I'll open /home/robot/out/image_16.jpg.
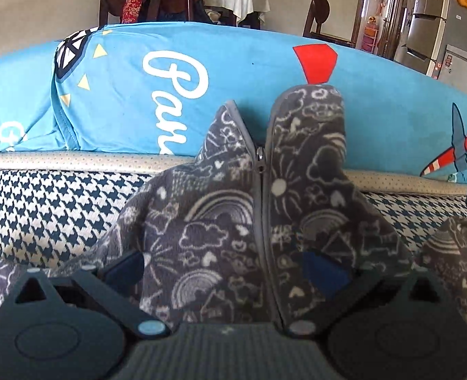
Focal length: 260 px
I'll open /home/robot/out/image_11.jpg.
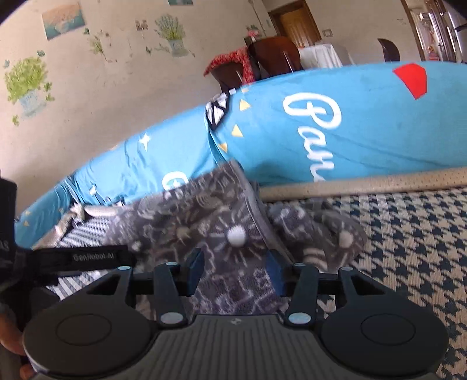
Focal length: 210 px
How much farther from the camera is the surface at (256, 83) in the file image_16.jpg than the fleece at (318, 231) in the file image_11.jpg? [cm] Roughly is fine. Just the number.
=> 11
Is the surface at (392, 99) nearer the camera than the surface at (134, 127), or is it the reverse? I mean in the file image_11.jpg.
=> surface at (392, 99)
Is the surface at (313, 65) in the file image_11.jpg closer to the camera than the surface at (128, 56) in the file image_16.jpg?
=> No.
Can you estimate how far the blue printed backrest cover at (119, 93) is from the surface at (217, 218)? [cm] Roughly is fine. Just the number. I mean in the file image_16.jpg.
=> 21
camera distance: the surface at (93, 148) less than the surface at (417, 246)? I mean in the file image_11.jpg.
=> No.
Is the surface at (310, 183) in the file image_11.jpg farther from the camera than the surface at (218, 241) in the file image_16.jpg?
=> Yes.
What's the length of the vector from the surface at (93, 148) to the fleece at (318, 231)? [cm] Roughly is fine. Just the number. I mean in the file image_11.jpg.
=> 140
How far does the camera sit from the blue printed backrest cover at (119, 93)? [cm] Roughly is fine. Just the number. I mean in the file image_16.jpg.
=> 28
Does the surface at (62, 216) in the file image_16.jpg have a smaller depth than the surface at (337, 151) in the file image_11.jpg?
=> Yes.
